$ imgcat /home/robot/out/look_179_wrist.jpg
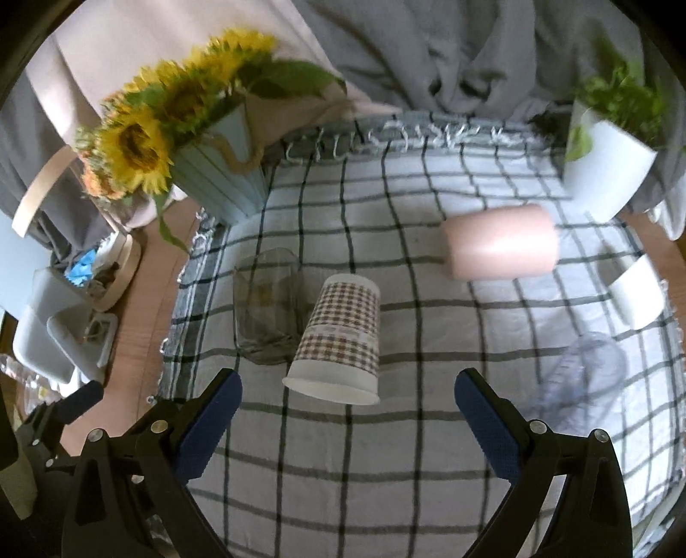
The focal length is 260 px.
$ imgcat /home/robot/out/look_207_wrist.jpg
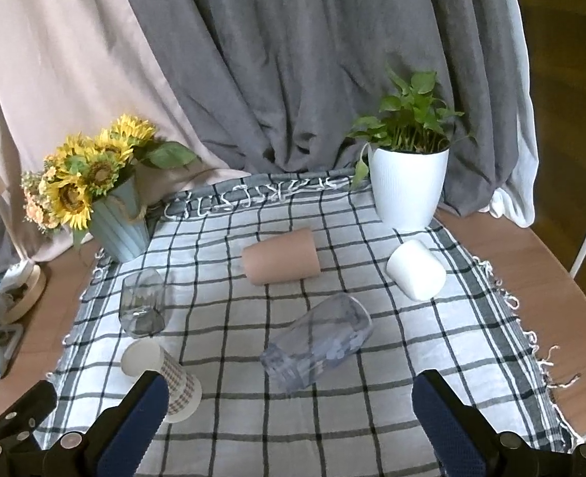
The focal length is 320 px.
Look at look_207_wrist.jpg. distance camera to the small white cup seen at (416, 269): 0.39 metres
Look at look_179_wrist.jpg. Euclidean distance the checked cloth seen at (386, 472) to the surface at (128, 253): 0.53 metres
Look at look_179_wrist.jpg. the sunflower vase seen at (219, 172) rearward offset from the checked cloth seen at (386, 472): 0.09 metres
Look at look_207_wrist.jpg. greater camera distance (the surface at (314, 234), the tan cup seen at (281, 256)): the surface at (314, 234)
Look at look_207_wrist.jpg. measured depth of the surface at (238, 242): 0.57 metres
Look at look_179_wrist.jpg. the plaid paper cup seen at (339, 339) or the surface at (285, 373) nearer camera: the plaid paper cup seen at (339, 339)
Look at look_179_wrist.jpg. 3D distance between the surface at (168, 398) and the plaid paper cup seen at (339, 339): 0.23 metres
